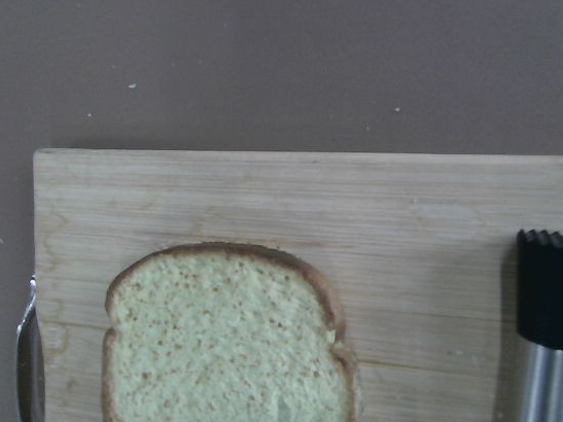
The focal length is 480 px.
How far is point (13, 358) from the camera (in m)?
0.26
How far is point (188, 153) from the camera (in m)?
0.22
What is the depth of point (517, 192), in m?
0.18
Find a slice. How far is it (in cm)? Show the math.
Position in the image: (225, 336)
Edges: (106, 334), (344, 334)
Apparent span = 344 - 106 = 238 px
True span ≈ 10.5 cm
Depth = focal length × true span / apparent span = 480 × 10.5 / 238 = 21.2 cm
